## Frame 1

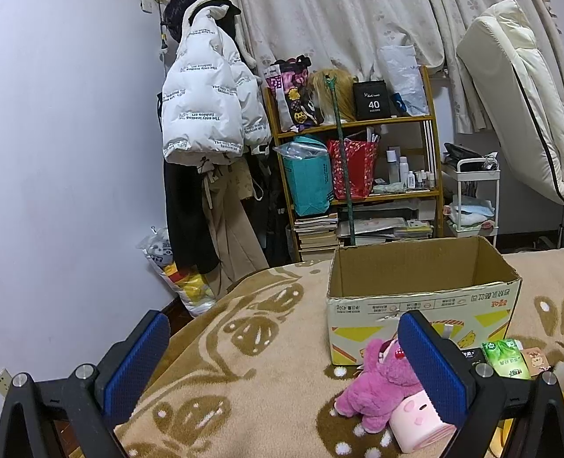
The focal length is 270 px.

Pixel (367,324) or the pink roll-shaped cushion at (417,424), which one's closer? The pink roll-shaped cushion at (417,424).
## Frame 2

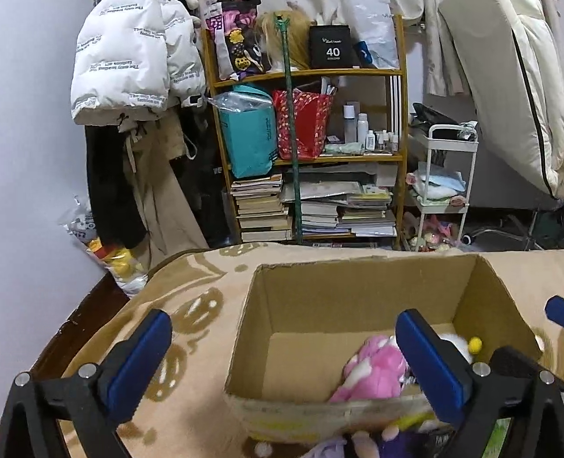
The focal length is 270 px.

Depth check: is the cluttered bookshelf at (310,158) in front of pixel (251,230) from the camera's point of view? Yes.
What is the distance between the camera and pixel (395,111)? Roughly 101.6 centimetres.
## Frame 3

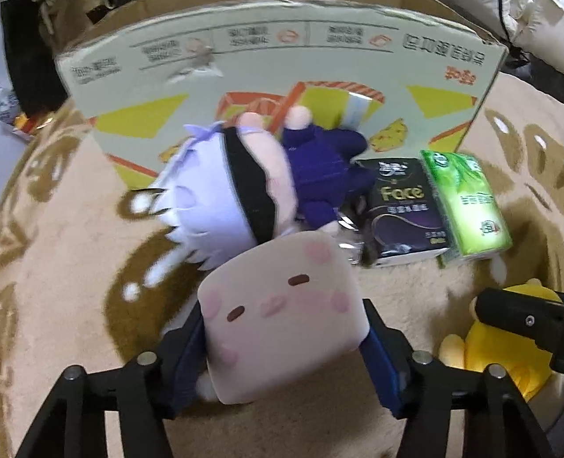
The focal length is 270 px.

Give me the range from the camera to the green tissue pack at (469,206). Roughly 13.5 centimetres.
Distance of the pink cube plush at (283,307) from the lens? Roughly 9.0 centimetres.
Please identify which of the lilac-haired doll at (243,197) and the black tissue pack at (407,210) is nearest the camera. The lilac-haired doll.
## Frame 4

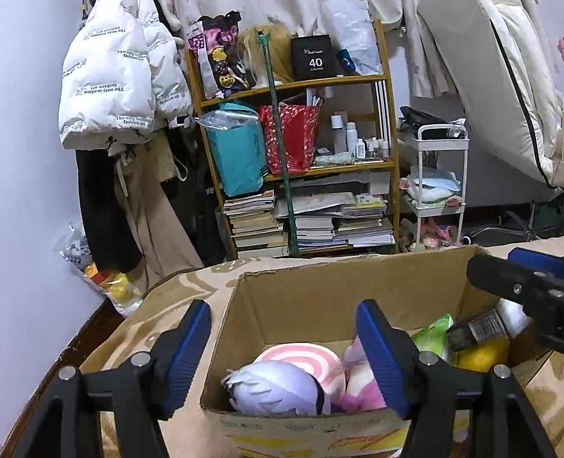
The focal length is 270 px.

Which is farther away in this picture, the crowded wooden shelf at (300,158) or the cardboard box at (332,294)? The crowded wooden shelf.
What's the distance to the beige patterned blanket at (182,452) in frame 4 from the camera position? Roughly 18.3 centimetres.
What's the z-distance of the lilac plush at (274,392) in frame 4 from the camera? Roughly 13.5 centimetres.
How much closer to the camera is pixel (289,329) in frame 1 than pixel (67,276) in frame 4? 39.9 centimetres.
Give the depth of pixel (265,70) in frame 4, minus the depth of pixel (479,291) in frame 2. 62.1 centimetres.
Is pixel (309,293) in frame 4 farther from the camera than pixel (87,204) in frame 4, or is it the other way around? Pixel (87,204) in frame 4.
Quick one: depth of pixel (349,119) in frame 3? Roughly 13.0 centimetres.
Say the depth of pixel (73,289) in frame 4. Roughly 85.4 centimetres.
